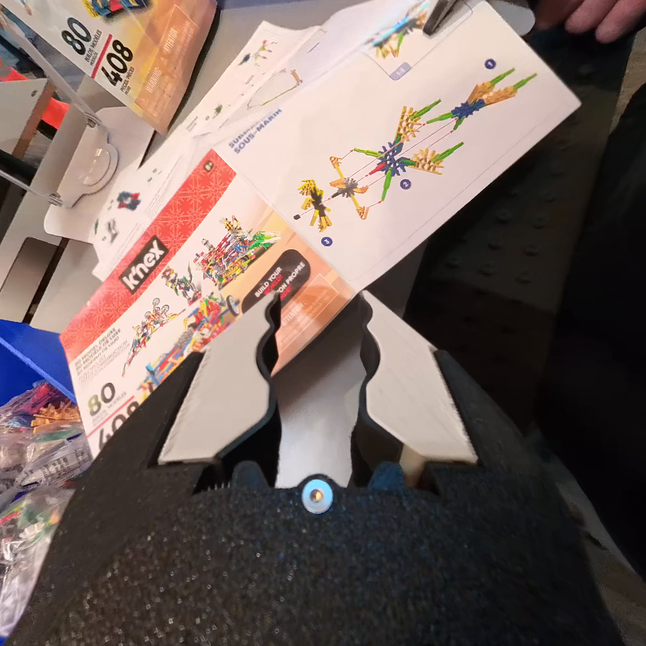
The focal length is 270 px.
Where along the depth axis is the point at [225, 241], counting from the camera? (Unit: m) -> approximately 0.175 m
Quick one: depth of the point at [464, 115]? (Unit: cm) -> approximately 16.0 cm
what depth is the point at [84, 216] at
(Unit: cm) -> approximately 40.1 cm
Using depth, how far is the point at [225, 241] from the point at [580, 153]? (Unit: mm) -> approximately 263 mm
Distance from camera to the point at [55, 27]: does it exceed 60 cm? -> no
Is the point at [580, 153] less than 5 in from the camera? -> no
